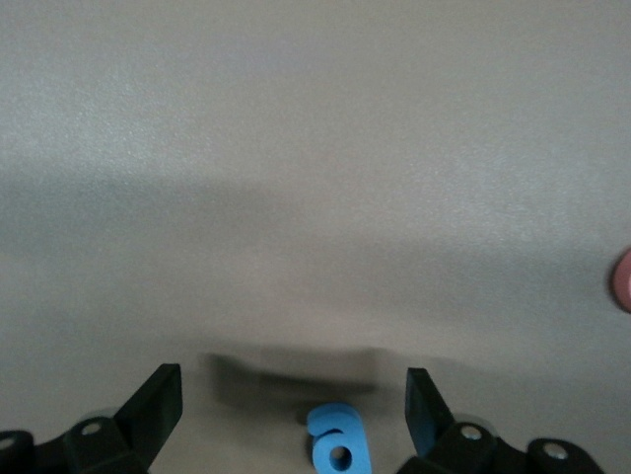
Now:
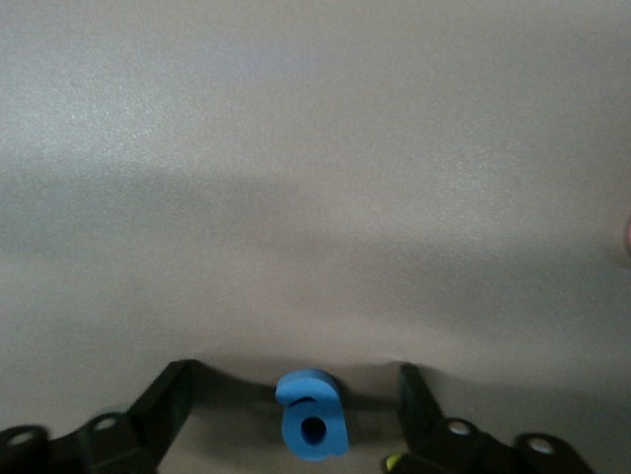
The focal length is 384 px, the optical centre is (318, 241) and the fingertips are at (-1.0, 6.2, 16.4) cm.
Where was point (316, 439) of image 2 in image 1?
[344, 465]
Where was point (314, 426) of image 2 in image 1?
[341, 455]
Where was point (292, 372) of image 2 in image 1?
[320, 405]
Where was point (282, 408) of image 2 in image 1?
[311, 437]
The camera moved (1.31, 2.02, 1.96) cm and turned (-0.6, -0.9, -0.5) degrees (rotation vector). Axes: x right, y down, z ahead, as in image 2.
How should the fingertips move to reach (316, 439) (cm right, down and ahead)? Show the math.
Same point in image 1: (344, 465)
Lens distortion: small
With the camera's turn undone = (344, 465) rotated by (0.6, 0.9, 0.5) degrees = (348, 460)
Disparity in x = 348 − 316 = 32 px
Pixels from centre = 348 − 318 = 30 px
Depth = (focal length × move right − pixels from centre × move ahead) ÷ disparity = (384 × 1.31 − 30 × 1.96) ÷ 32 = (503.04 − 58.8) ÷ 32 = 444.24 ÷ 32 = 13.9 cm
Right of the camera = (x − centre x) × depth ÷ focal length = (316 − 318) × 13.9 ÷ 384 = -0.1 cm
Down from the camera = (y − centre y) × depth ÷ focal length = (439 − 241) × 13.9 ÷ 384 = 7.2 cm
Offset = (right, down, depth) − fingertips = (-0.1, 7.2, 13.9) − (-1.0, 6.2, 16.4) = (0.9, 1.0, -2.5) cm
Between the fingers? maybe
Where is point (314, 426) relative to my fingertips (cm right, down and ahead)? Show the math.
Same point in image 1: (341, 455)
Lens distortion: small
With the camera's turn undone = (341, 455) rotated by (0.6, 0.9, 0.5) degrees = (345, 450)
Disparity in x = 345 − 314 = 31 px
Pixels from centre = 345 − 318 = 27 px
Depth = (focal length × move right − pixels from centre × move ahead) ÷ disparity = (384 × 1.31 − 27 × 1.96) ÷ 31 = (503.04 − 52.92) ÷ 31 = 450.12 ÷ 31 = 14.5 cm
Right of the camera = (x − centre x) × depth ÷ focal length = (314 − 318) × 14.5 ÷ 384 = -0.2 cm
Down from the camera = (y − centre y) × depth ÷ focal length = (426 − 241) × 14.5 ÷ 384 = 7.0 cm
Offset = (right, down, depth) − fingertips = (-0.2, 7.0, 14.5) − (-1.0, 6.2, 16.4) = (0.8, 0.8, -1.9) cm
Between the fingers? yes
